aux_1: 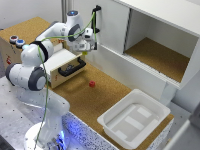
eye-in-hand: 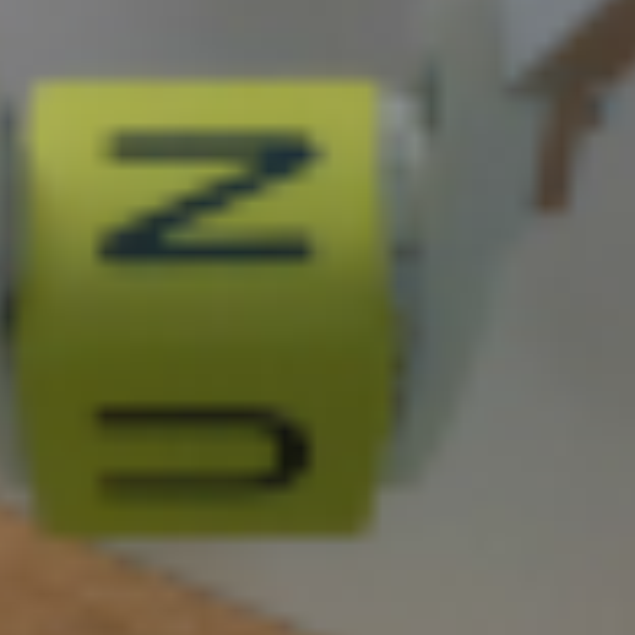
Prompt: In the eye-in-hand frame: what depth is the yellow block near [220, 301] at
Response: It's about 17.4cm away.

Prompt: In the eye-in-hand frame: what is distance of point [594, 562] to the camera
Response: That's 39.4cm.

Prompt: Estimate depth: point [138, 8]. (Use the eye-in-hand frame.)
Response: I'd say 36.4cm.

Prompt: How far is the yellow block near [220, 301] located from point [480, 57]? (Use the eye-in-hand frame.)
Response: About 3.9cm apart.

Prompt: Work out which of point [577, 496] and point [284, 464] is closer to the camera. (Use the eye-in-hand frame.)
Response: point [284, 464]

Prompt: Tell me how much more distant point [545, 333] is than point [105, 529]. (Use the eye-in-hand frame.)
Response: Around 16.7cm, I think.

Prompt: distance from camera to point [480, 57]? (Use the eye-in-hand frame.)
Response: It's roughly 15.2cm from the lens.

